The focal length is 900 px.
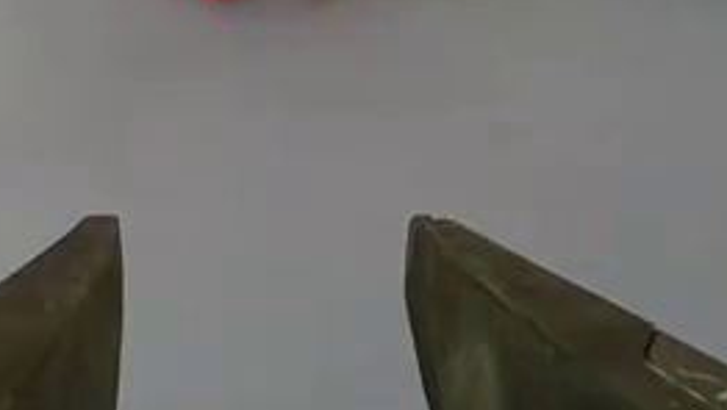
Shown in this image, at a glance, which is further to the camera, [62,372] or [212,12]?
[212,12]

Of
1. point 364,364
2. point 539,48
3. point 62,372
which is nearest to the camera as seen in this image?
point 62,372

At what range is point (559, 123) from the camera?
26.7 centimetres

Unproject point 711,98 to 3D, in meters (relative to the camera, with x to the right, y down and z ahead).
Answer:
(0.094, -0.031, 0.270)

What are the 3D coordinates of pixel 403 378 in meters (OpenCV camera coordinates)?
(0.009, 0.044, 0.245)

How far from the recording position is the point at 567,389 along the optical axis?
0.250 feet

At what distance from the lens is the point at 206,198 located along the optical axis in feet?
0.854

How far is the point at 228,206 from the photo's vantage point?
260mm

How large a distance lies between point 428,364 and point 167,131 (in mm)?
180

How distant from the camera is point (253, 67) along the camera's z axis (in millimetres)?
273

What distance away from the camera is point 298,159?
0.264 m

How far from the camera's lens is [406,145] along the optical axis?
265mm

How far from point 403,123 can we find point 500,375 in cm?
18.4

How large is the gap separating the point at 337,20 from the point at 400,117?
0.038 meters

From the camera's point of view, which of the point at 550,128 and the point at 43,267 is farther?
the point at 550,128

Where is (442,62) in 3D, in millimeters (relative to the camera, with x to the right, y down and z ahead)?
(22, -43, 274)

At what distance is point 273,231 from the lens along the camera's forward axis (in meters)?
0.257

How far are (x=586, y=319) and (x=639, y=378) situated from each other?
0.011m

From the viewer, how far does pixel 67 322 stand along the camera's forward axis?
75 millimetres

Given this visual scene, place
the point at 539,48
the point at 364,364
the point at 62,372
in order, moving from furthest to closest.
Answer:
the point at 539,48 → the point at 364,364 → the point at 62,372

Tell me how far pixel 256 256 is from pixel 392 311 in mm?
40

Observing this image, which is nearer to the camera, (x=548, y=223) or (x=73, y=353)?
(x=73, y=353)

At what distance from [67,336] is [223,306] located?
0.582 feet
